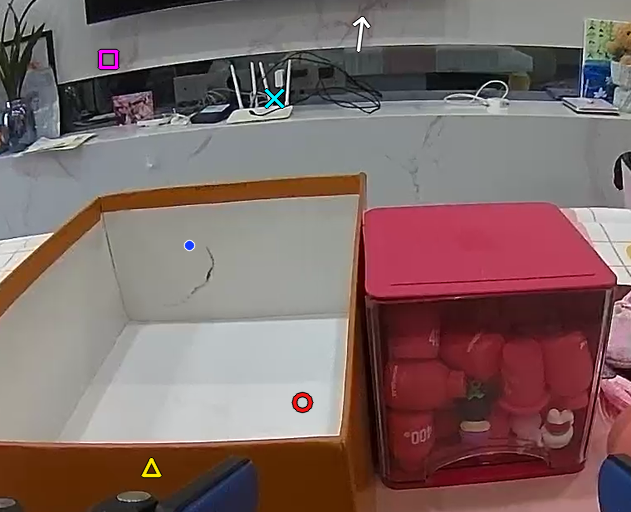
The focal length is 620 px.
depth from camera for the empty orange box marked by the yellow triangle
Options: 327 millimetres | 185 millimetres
185 millimetres
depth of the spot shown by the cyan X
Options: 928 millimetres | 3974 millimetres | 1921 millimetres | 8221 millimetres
1921 millimetres
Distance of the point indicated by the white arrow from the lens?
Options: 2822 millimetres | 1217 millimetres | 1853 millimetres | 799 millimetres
1853 millimetres
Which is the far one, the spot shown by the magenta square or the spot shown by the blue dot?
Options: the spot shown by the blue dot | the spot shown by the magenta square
the spot shown by the magenta square
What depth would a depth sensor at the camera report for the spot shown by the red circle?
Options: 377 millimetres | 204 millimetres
377 millimetres
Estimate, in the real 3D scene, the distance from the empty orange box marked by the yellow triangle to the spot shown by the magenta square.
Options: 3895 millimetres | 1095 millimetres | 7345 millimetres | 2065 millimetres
2065 millimetres
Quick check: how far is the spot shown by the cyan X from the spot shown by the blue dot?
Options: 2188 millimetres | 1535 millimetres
1535 millimetres
